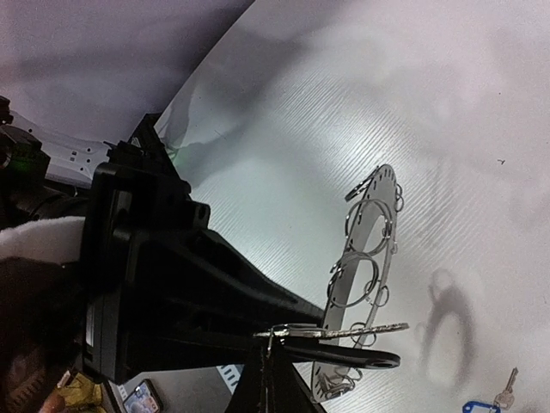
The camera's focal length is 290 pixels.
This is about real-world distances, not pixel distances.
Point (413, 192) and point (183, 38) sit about 592 mm from each other.
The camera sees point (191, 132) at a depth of 574 mm.
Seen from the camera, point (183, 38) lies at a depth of 593 mm.
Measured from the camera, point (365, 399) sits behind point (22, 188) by 149 mm.
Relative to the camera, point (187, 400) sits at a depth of 448 mm.
